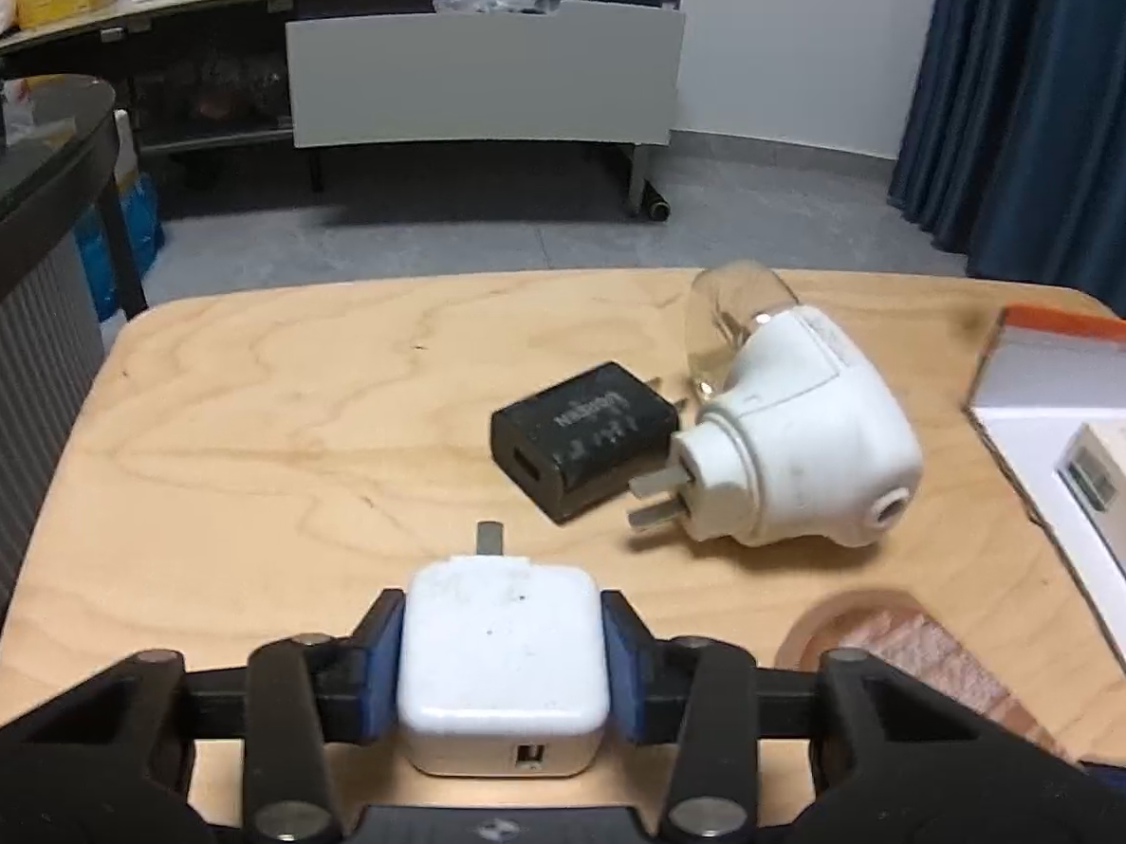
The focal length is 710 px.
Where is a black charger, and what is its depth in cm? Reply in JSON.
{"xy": [581, 437], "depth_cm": 19.5}
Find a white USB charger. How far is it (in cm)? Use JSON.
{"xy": [503, 660], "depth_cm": 12.9}
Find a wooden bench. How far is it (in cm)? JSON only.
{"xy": [278, 418], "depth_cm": 23.1}
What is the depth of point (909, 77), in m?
1.401
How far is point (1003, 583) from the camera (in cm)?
18.4
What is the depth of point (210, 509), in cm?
20.0
